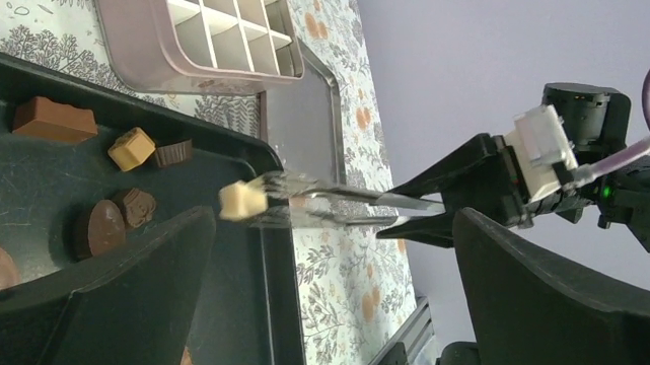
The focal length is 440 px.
> Which side would I find the black tray @ [4, 187] on relative to my fingers, left or right?
Left.
> Is the black tray @ [4, 187] still farther away than 3 inches along the line the tool tip is pointing?
No.
